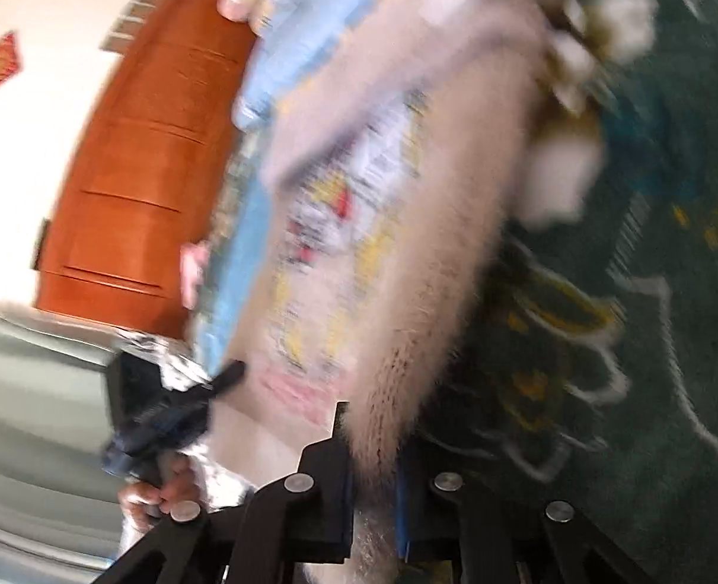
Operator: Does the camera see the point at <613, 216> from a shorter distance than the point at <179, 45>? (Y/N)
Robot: Y
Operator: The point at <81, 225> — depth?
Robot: 0.932m
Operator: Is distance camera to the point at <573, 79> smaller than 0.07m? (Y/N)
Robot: N
